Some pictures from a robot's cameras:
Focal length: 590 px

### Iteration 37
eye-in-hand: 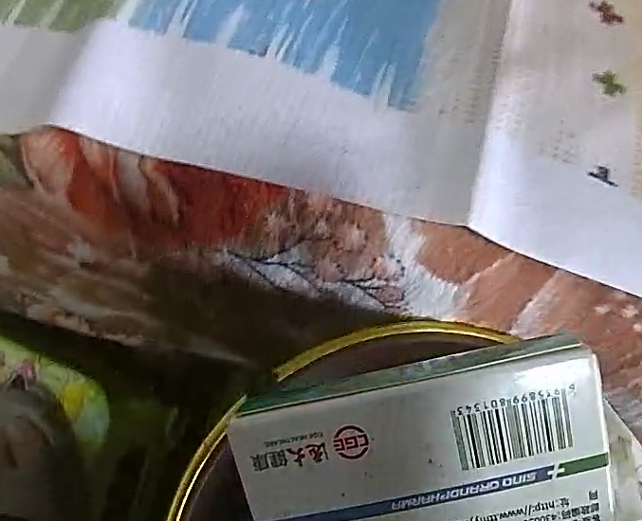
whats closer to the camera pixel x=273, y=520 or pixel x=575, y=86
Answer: Pixel x=273, y=520.
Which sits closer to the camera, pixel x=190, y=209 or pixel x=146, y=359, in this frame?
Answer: Pixel x=190, y=209.
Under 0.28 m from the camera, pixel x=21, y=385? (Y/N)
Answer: N.

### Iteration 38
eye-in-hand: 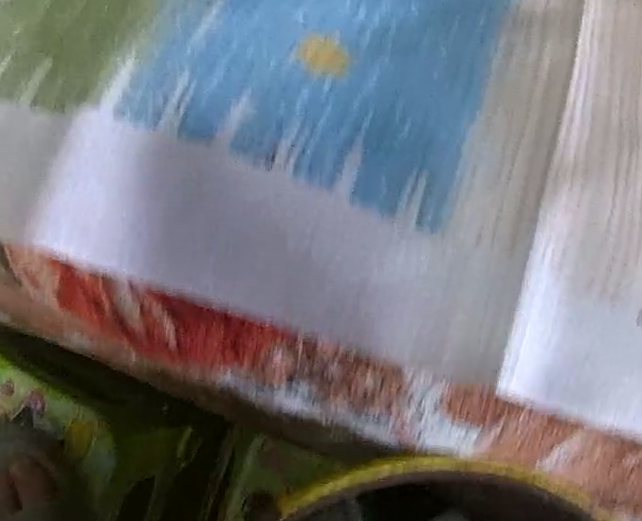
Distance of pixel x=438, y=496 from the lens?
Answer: 0.344 m.

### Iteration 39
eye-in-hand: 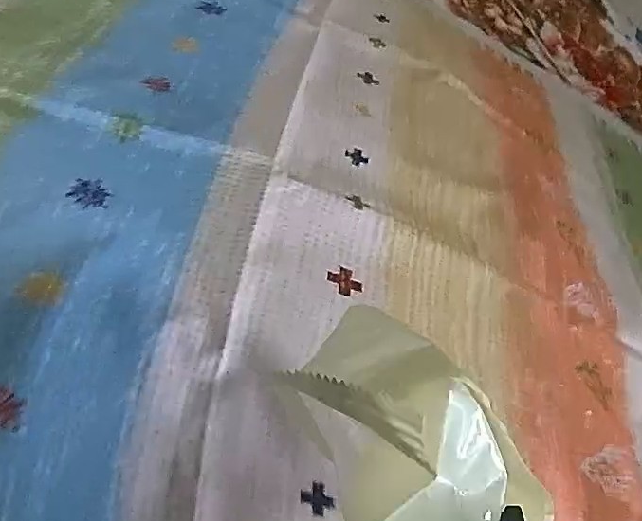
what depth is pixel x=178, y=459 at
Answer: 0.221 m.
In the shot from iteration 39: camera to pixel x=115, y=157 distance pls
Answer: 0.302 m.
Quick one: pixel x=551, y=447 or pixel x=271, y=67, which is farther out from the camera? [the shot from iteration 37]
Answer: Pixel x=271, y=67.
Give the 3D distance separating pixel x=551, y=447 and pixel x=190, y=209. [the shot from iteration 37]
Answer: 0.167 m.
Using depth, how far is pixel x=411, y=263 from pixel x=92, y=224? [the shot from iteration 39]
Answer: 0.181 m.
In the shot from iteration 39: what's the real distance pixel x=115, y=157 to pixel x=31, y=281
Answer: 0.090 m.
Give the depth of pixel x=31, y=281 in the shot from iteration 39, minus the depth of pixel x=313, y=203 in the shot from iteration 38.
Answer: 0.056 m.
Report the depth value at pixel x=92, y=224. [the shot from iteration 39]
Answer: 0.271 m.
